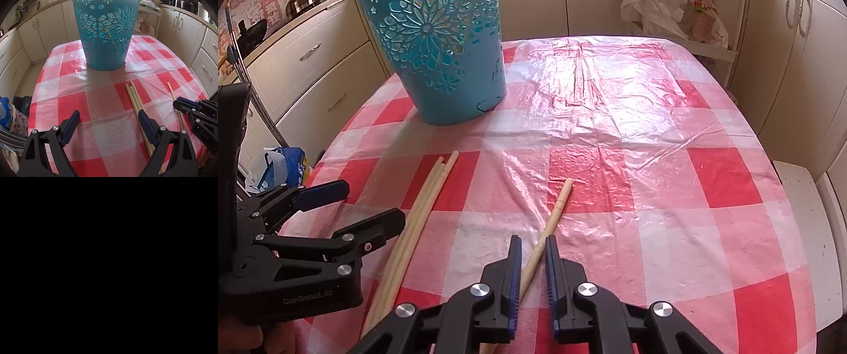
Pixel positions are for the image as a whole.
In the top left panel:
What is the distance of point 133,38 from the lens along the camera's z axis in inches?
12.00

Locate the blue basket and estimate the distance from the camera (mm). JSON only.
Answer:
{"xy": [106, 33], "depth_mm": 109}

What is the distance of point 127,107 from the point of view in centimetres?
13.2

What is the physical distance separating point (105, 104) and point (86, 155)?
8.6cm

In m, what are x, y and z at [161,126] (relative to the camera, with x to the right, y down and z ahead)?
(0.056, 0.040, 0.069)

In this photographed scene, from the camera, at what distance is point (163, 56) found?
0.234m

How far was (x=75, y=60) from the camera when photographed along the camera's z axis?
0.205m

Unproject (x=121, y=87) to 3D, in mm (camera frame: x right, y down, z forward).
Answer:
(24, -3, 157)

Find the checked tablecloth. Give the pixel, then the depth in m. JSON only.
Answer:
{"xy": [106, 129], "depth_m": 0.111}

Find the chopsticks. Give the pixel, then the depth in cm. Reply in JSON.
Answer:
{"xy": [134, 98], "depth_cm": 14.1}

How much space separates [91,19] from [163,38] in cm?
104.6

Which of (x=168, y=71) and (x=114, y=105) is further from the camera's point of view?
(x=168, y=71)

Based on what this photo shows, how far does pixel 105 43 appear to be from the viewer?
0.125 metres

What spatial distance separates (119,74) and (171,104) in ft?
0.427

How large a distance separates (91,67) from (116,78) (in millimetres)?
64

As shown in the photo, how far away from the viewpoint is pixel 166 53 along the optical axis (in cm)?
25.4

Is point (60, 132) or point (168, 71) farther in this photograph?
point (168, 71)

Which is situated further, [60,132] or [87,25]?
[87,25]

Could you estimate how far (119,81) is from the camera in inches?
6.47

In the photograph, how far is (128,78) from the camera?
0.170 metres
